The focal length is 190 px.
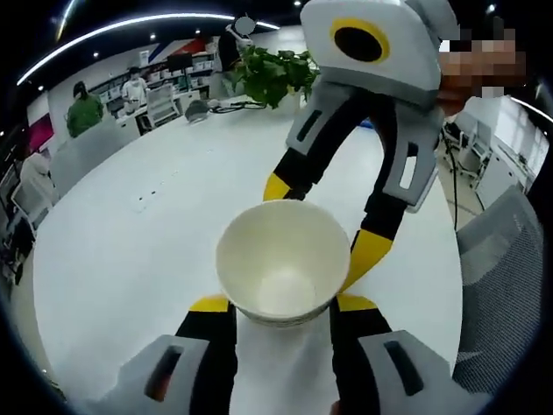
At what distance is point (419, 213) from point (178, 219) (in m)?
0.431

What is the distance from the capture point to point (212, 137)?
54.2 cm

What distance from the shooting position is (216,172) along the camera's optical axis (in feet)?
1.247

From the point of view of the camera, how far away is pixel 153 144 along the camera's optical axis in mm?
571

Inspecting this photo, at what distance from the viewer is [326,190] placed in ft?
1.058

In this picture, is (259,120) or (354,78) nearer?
(354,78)

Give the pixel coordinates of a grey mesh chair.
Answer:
[504,286]

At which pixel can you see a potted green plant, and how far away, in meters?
[274,73], 0.487 meters

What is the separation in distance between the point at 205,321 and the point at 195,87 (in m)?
5.702

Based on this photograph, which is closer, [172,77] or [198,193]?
[198,193]

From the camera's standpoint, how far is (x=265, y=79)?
1.728ft

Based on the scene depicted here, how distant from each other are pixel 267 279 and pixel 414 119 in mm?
143

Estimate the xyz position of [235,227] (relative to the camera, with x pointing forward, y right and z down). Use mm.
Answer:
(115, -26, 12)

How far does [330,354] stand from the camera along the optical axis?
5.36 inches

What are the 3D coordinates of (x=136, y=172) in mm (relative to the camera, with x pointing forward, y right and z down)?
(422, -411, -104)

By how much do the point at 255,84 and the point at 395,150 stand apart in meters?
0.660

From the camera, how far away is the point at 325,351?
0.455 feet

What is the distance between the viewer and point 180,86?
9.679ft

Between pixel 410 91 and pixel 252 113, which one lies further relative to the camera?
pixel 252 113

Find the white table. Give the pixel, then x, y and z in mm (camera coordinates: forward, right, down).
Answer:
[128,242], at (240, -256, 60)
